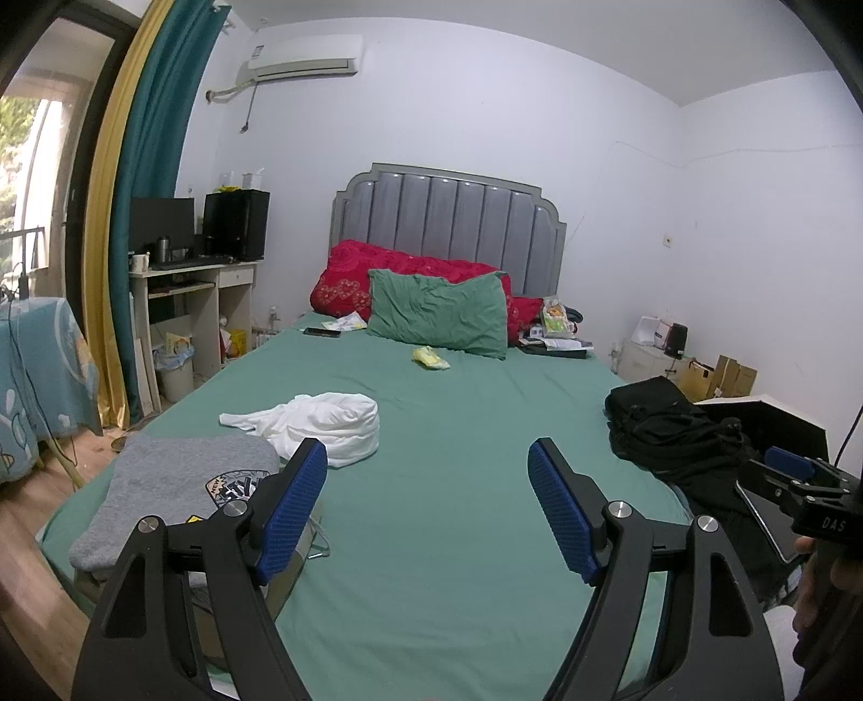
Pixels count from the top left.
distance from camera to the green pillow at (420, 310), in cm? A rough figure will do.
142 cm
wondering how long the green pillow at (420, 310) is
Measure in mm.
606 mm
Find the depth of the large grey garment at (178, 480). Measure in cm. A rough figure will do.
30 cm
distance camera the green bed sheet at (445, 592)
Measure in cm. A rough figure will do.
34 cm
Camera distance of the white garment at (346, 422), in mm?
588 mm
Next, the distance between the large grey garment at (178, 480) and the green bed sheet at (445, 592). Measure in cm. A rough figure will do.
36 cm
